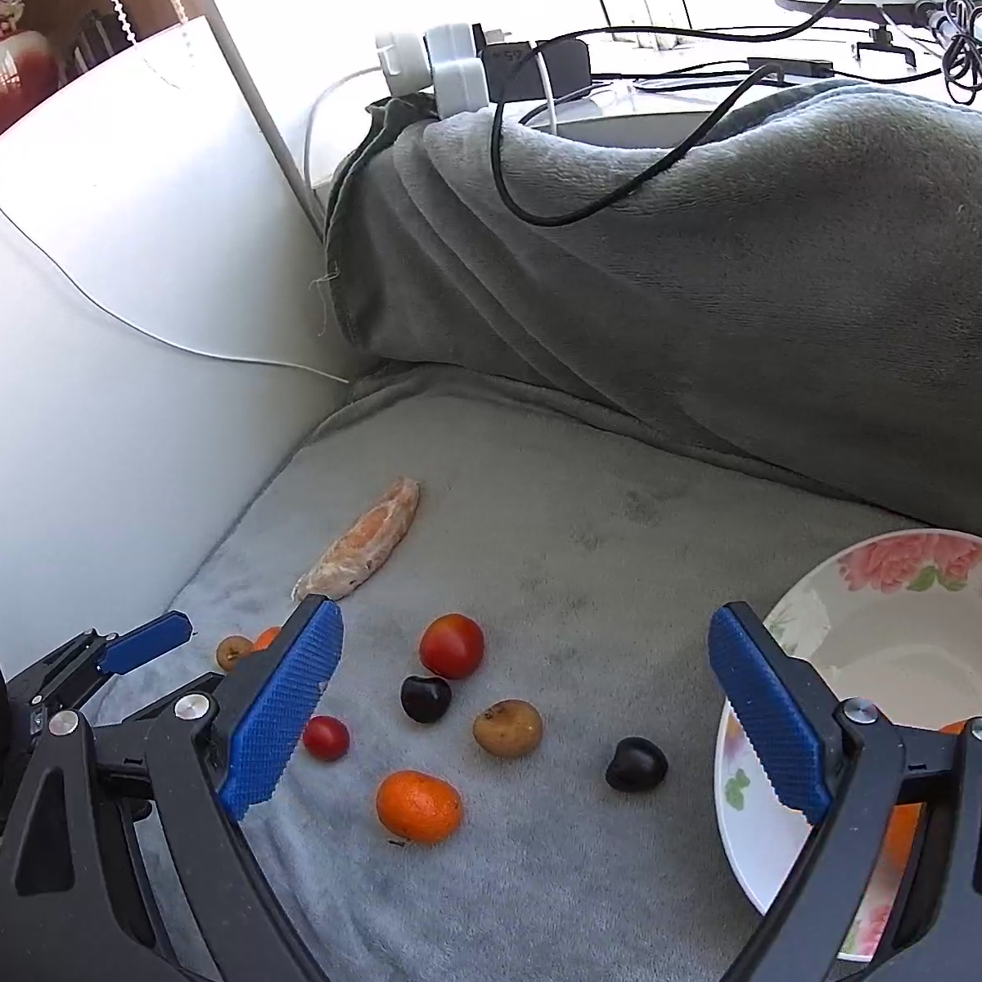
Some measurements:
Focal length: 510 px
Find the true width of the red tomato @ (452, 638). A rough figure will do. 3 cm
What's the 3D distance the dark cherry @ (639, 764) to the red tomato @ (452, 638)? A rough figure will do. 11 cm
